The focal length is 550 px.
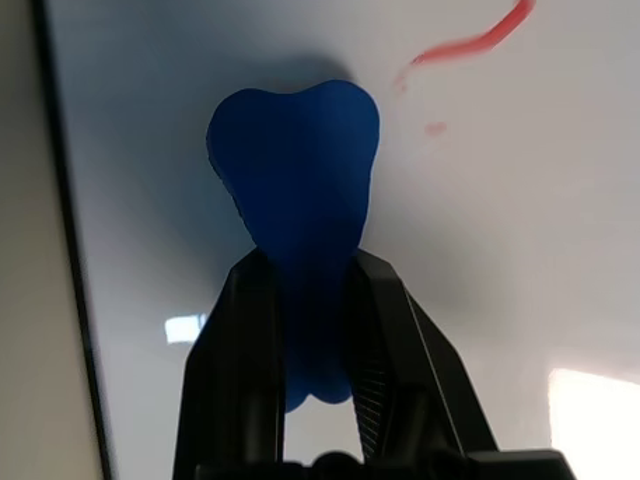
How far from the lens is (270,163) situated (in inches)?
4.76

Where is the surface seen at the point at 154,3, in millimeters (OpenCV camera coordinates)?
(-42, -60, 136)

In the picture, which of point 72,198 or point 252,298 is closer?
point 252,298

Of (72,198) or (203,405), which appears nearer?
(203,405)

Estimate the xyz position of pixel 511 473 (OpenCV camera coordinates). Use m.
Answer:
(0.024, 0.029, 0.069)

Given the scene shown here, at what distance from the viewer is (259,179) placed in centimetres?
12.1

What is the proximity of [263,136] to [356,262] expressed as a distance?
0.035m

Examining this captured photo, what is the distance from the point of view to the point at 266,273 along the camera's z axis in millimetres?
116

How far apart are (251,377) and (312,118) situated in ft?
0.195

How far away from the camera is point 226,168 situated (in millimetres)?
120

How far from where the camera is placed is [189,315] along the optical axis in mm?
166

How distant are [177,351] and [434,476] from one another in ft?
0.389

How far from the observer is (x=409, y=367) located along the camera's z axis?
0.094m

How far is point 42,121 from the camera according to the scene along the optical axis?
0.483 ft

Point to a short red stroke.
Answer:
[478,44]

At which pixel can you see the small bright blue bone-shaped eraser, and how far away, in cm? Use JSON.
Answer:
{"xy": [296, 185], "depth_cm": 12.2}

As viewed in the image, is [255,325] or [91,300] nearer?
[255,325]

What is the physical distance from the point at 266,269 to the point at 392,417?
4.3 cm

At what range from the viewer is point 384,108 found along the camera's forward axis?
0.143 meters
